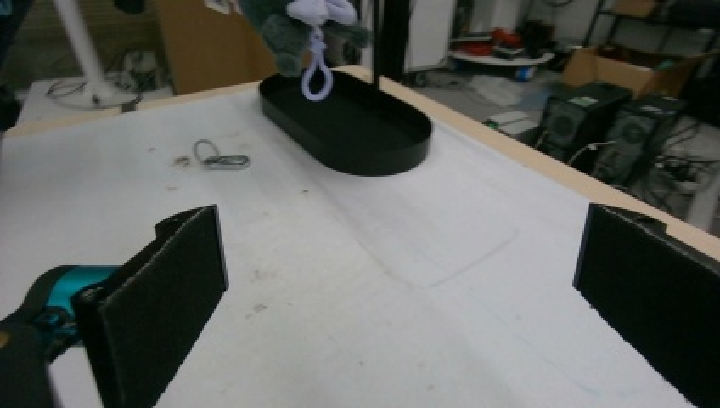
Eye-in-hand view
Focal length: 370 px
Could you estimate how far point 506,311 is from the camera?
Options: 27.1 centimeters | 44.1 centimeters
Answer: 27.1 centimeters
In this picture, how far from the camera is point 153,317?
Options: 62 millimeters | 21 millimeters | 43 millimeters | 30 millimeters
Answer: 62 millimeters
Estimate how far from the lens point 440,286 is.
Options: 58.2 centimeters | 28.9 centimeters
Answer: 28.9 centimeters
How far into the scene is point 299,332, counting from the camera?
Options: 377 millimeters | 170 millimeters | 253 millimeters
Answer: 253 millimeters
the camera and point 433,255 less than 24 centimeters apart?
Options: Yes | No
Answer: No
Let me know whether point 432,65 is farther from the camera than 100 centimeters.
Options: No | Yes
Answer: Yes
